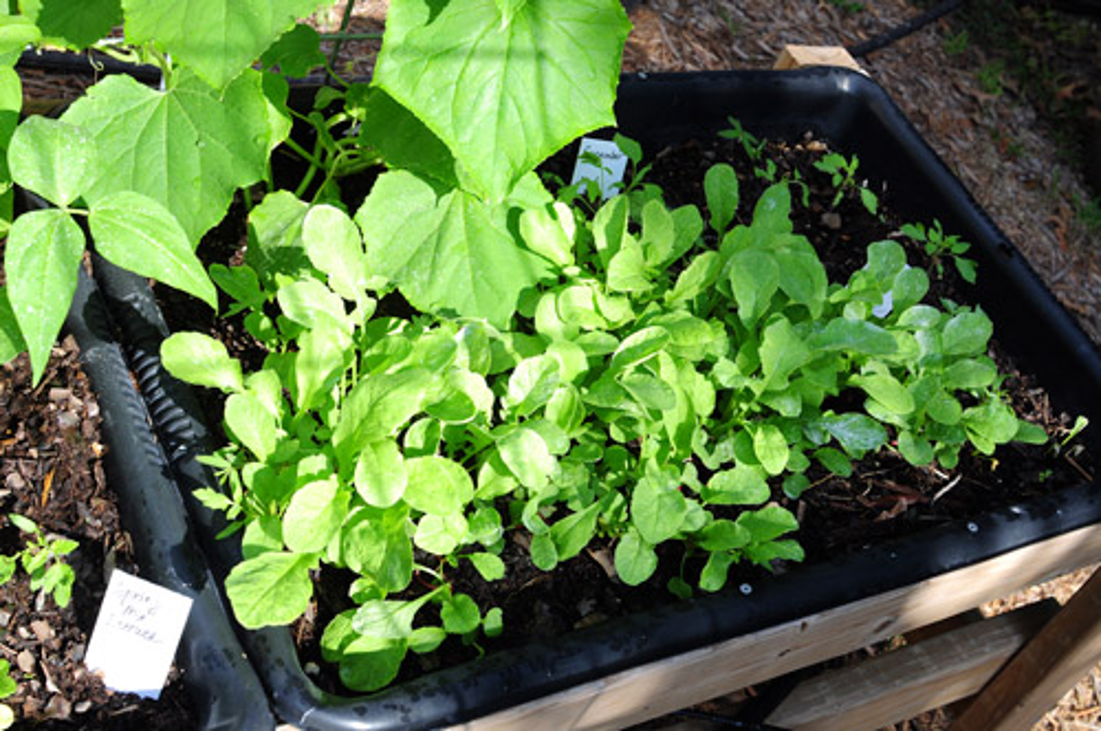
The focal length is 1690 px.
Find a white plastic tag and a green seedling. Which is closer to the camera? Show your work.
White plastic tag: at (137, 635), depth ≈ 92.9 cm
Green seedling: at (943, 249), depth ≈ 128.6 cm
Depths: 92.9 < 128.6
Closer: white plastic tag
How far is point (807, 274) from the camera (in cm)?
109.5
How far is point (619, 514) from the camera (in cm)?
102.5
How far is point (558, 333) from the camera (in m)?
1.043
